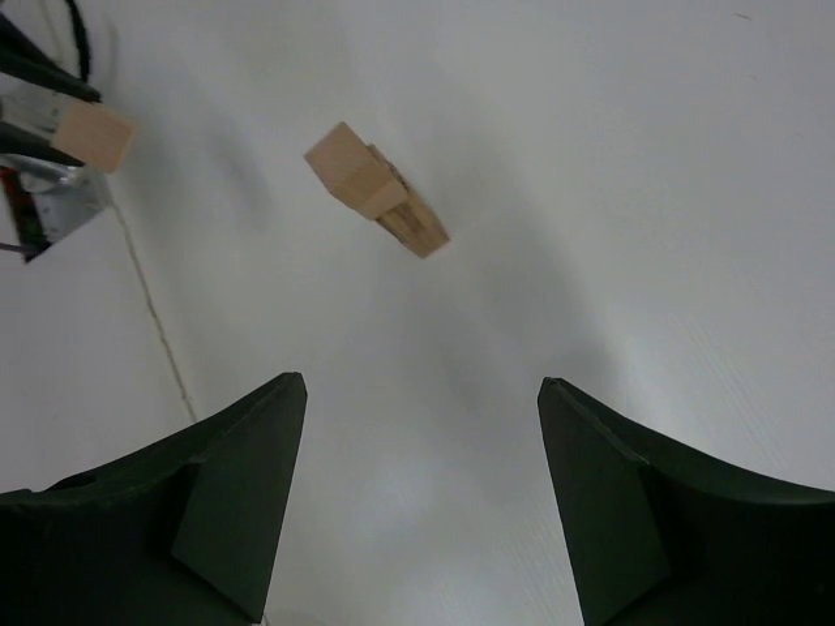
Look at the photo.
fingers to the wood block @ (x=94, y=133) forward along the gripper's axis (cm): 17.6
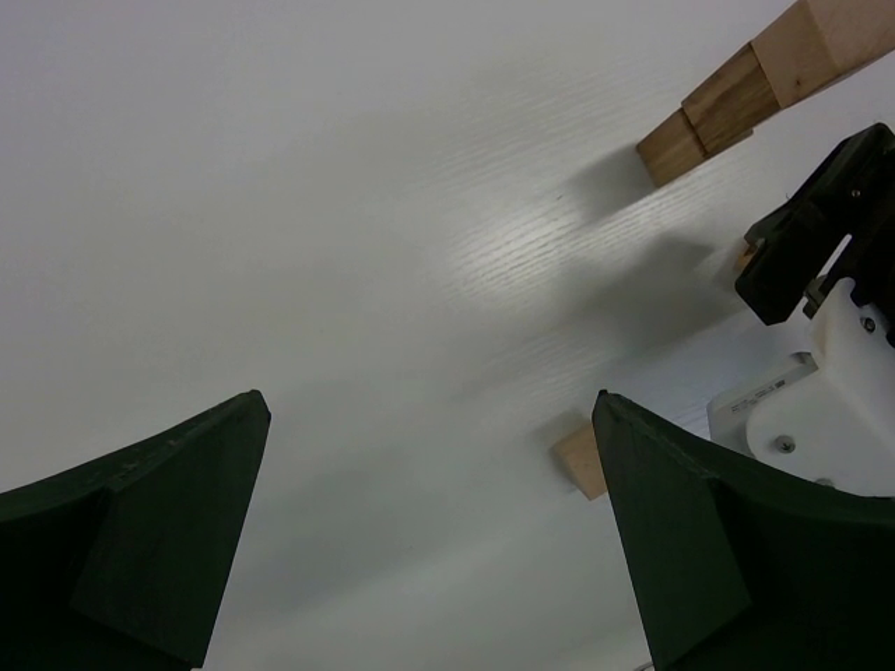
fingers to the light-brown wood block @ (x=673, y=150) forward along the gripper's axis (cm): 18.3
